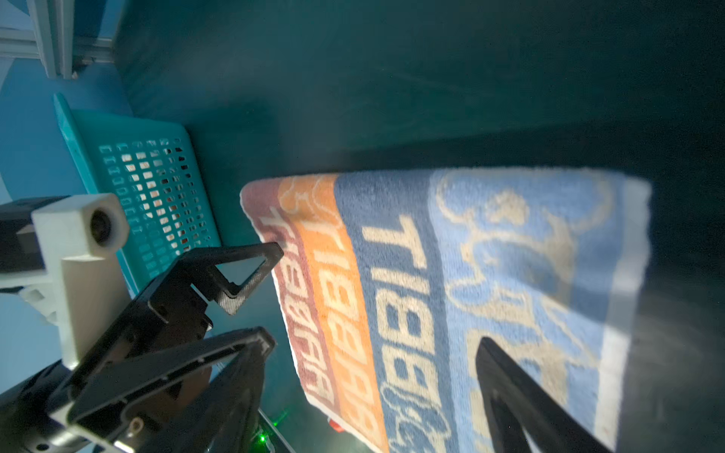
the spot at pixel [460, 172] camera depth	0.107 meters
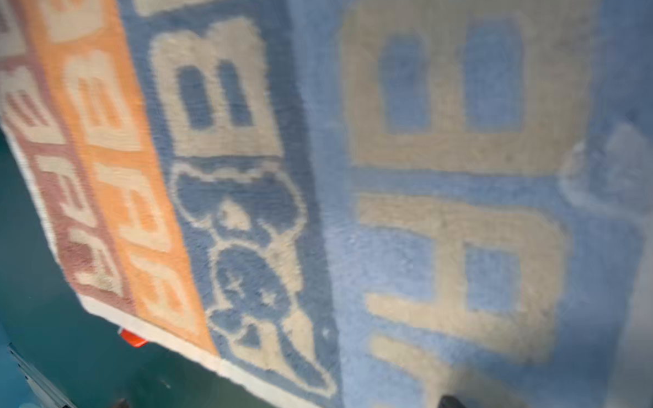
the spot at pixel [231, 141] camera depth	0.105 meters
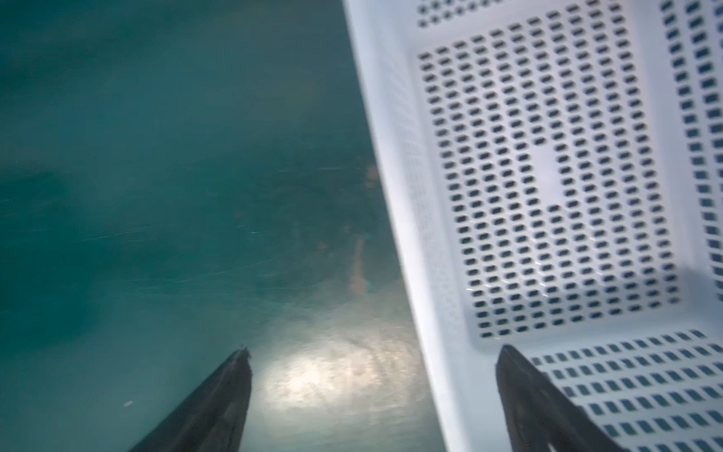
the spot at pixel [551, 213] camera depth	0.240 meters
